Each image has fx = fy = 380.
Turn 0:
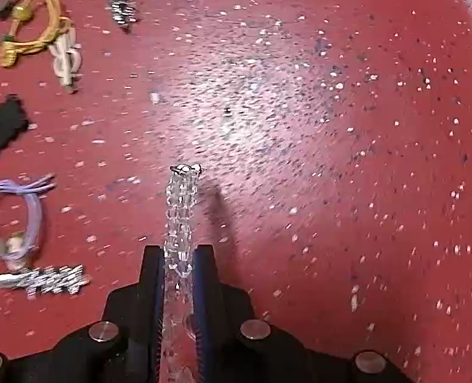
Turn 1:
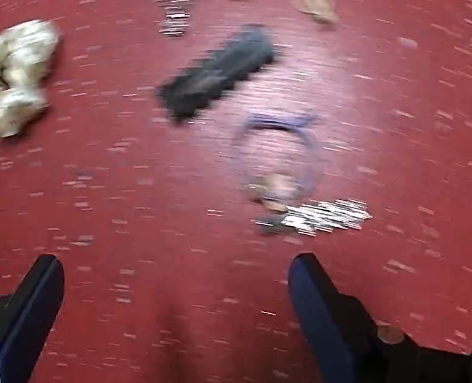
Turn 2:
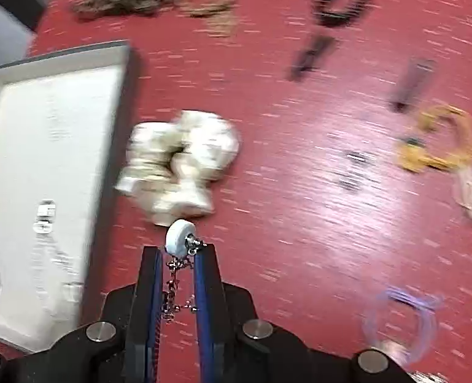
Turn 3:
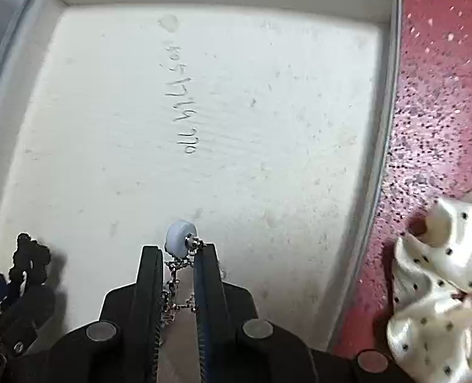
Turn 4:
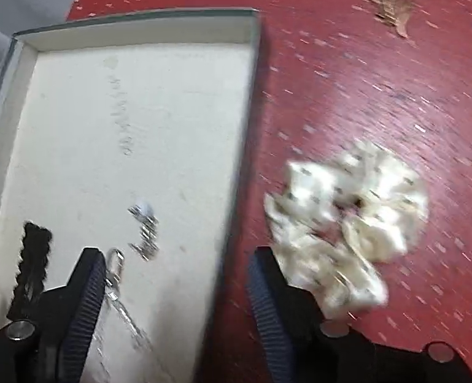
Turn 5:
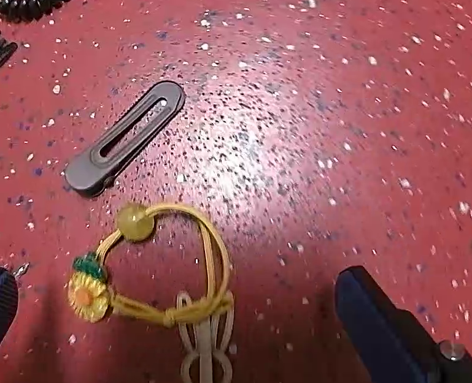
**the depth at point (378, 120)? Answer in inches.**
5.9

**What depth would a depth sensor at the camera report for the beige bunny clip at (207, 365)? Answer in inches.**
5.2

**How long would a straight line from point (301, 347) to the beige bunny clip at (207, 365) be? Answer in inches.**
1.4

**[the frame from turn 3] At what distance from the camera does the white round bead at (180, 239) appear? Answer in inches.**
5.7

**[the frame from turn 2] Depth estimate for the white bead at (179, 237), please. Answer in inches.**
5.3

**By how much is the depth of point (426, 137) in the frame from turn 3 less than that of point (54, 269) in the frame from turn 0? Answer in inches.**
1.9

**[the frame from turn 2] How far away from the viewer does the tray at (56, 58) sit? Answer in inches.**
13.4

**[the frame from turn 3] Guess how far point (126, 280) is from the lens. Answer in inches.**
7.0

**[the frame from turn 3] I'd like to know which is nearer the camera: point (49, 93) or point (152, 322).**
point (152, 322)

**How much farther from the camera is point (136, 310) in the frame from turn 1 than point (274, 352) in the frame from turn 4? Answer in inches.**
5.4

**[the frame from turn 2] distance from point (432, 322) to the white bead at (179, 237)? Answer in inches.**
7.8

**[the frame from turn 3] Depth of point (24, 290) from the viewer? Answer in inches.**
6.6

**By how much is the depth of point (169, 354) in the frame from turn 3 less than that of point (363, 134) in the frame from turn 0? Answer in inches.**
1.1

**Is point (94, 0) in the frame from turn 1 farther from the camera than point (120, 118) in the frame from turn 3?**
Yes.

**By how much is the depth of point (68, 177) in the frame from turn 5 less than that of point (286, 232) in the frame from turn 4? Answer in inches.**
1.9

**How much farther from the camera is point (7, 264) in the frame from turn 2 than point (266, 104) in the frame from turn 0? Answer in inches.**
4.7

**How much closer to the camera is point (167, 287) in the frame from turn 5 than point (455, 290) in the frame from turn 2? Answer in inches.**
3.5

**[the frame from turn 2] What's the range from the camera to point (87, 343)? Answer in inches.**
2.8

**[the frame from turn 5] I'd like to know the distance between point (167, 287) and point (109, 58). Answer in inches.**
3.9

